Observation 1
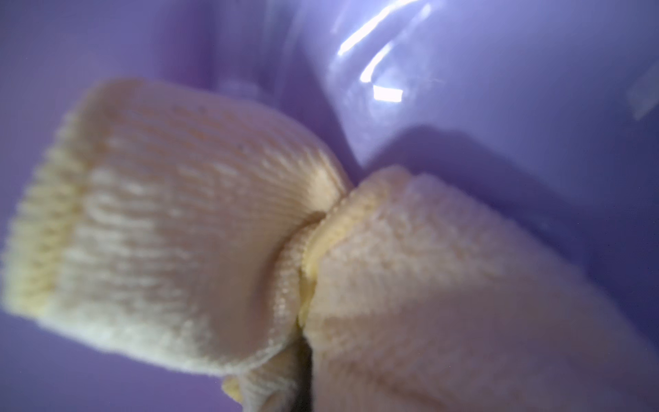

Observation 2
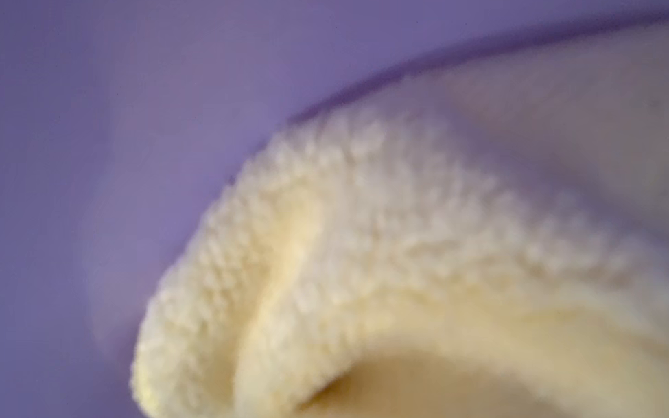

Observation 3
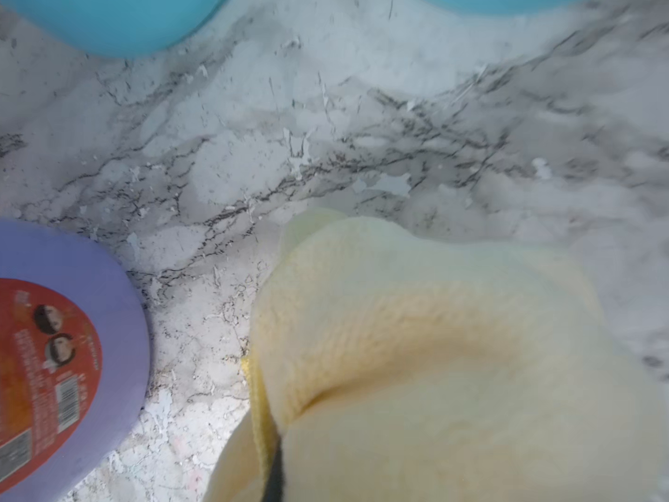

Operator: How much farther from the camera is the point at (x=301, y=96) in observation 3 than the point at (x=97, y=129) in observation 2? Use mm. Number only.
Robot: 125
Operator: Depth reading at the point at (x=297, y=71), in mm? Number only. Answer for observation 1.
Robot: 66
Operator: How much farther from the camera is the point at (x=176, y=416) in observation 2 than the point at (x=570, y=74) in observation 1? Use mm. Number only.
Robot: 32
